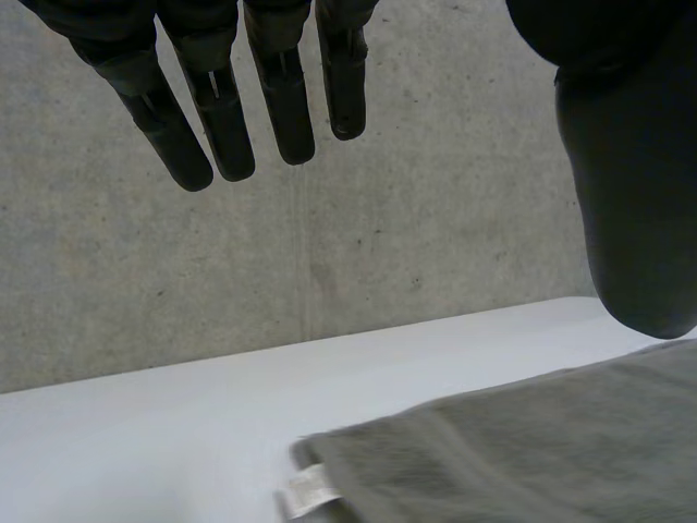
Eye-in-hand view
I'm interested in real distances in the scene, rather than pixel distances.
The spot at 396,17 and the spot at 335,160 sit about 26.8 centimetres from each other.
In this photo, of the spot at 396,17 and the spot at 41,391, the more distant one is the spot at 396,17.
Between the spot at 335,160 and the spot at 104,387, the one closer to the camera is the spot at 104,387.
The estimated depth of the spot at 23,196 from the camera is 50.0 centimetres.
A string stretched from the spot at 493,373 to the spot at 41,391 would measure 53.3 centimetres.
The camera sees the spot at 94,404 at a depth of 45.9 centimetres.
